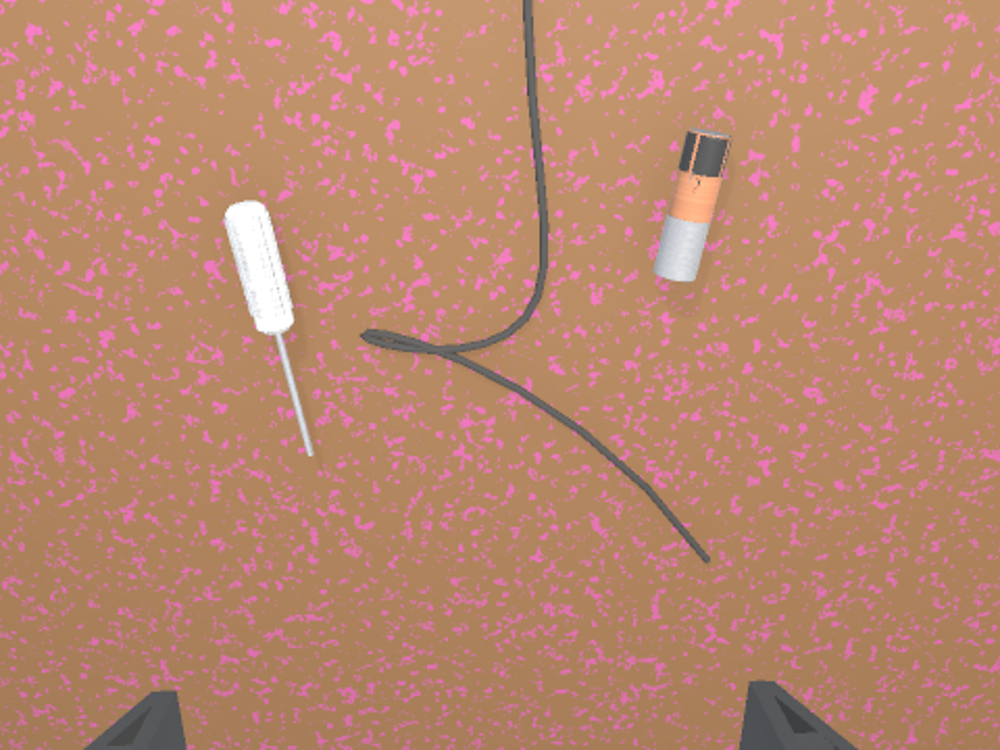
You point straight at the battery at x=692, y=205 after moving 10.9cm to the right and 3.5cm up.
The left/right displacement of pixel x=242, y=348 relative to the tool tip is 11.4cm to the left.
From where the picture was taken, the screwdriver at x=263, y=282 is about 39.6cm away.
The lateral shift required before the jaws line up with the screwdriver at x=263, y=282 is 9.5cm to the left.
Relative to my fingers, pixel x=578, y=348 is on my right.
